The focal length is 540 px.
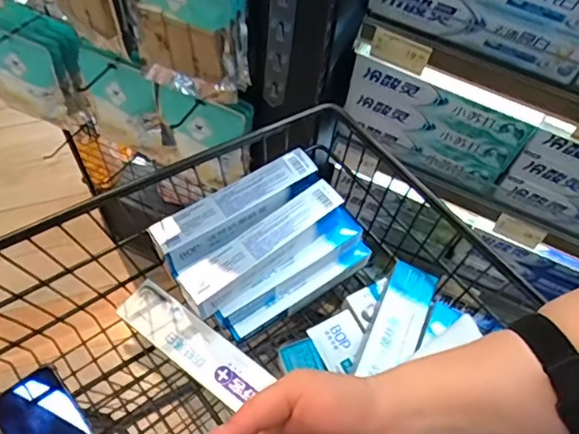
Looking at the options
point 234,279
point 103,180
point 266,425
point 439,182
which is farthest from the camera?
point 103,180

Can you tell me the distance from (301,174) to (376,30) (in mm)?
181

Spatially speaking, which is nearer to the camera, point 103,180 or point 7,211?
point 103,180

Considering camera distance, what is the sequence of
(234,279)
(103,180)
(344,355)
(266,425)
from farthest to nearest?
1. (103,180)
2. (344,355)
3. (234,279)
4. (266,425)

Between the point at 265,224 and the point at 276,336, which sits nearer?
the point at 265,224

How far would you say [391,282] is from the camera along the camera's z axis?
2.075 ft

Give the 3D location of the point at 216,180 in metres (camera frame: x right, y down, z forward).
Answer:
(-0.116, -0.058, 0.856)

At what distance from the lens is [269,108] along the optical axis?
732mm

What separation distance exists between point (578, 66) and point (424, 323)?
1.004ft

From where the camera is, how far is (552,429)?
1.013ft

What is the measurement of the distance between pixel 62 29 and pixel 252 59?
322 millimetres

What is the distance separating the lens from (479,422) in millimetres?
305

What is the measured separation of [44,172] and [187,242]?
1274 mm

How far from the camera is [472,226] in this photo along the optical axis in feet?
2.680

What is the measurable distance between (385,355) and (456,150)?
1.035ft

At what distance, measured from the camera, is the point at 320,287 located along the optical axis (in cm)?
66.4

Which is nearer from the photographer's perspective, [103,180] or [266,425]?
[266,425]

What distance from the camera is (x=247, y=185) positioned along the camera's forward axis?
594 millimetres

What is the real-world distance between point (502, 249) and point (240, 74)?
499mm

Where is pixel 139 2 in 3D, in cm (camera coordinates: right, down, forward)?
(-15.7, -22.4, 56.4)

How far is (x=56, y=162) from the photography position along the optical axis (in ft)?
5.337

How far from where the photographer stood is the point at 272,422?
312 mm

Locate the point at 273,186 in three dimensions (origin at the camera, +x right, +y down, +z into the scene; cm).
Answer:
(-1.8, -3.4, 59.7)
